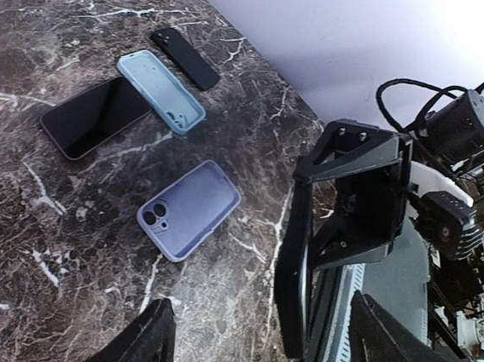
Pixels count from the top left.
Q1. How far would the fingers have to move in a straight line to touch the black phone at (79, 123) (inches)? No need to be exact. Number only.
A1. 12

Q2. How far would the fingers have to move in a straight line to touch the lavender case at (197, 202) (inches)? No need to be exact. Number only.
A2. 11

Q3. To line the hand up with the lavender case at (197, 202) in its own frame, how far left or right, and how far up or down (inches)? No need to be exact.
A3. left: 3, then down: 4

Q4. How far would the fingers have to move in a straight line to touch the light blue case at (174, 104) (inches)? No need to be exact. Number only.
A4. 15

